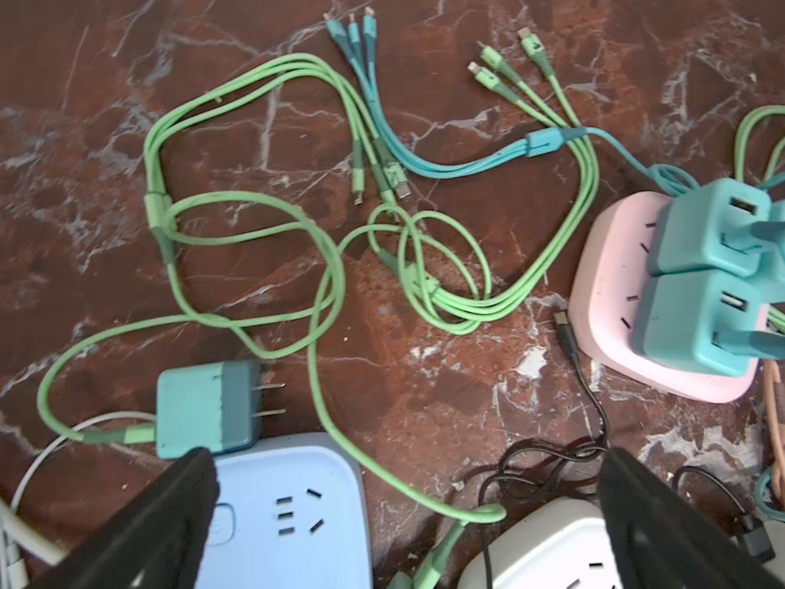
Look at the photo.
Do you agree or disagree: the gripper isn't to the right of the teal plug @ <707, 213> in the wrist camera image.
agree
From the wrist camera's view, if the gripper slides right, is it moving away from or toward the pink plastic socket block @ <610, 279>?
toward
